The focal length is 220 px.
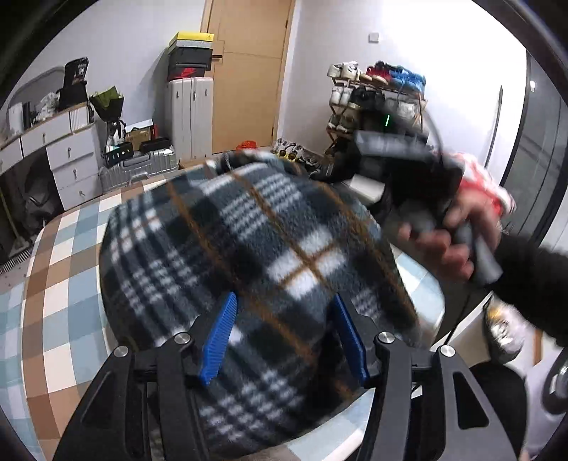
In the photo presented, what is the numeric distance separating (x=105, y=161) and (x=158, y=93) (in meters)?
0.800

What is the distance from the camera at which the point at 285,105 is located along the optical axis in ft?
6.106

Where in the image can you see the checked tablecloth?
(60, 284)

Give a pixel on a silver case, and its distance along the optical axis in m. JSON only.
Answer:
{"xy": [142, 167], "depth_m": 0.892}

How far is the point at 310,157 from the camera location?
1725 mm

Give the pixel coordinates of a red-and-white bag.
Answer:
(486,188)

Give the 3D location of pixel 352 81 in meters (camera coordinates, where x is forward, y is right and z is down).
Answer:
(1.049, 0.423, -1.016)

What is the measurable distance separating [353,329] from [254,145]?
1.892 meters

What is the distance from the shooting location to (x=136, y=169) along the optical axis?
0.873 metres

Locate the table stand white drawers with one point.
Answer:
(67,156)

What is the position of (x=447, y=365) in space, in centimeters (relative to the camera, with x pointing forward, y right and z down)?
(5.2, 5.7, 4.3)

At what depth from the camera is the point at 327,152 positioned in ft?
5.098

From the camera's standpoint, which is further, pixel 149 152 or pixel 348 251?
pixel 149 152

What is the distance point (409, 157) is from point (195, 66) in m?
1.487

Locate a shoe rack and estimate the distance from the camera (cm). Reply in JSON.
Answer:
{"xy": [376, 96], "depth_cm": 97.6}

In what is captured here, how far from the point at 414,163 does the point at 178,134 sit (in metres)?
1.364

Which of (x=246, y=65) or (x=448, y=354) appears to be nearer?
(x=448, y=354)

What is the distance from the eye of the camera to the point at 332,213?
127mm

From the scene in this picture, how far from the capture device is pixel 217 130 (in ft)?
5.389

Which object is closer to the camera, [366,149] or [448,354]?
[448,354]

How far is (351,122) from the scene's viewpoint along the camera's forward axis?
1235 mm

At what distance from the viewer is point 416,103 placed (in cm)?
86.6

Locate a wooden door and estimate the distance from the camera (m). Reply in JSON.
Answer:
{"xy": [249, 71], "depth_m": 1.434}
